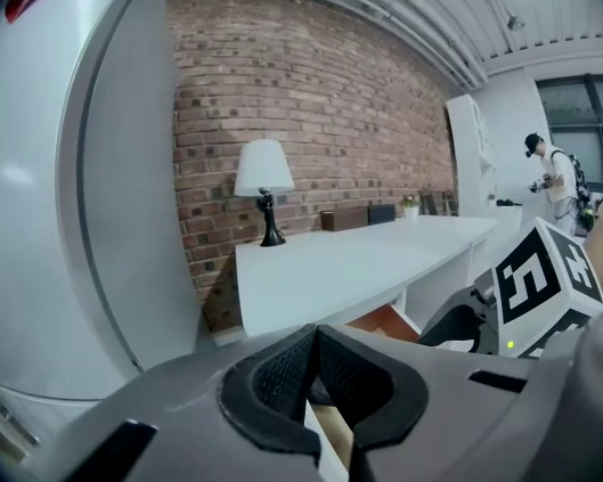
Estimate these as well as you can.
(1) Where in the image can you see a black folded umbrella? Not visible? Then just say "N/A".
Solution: N/A
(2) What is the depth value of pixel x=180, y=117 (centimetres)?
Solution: 52.0
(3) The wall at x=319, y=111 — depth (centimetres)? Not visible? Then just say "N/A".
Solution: 72.6
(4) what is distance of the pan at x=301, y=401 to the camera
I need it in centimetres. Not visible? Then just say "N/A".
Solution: N/A
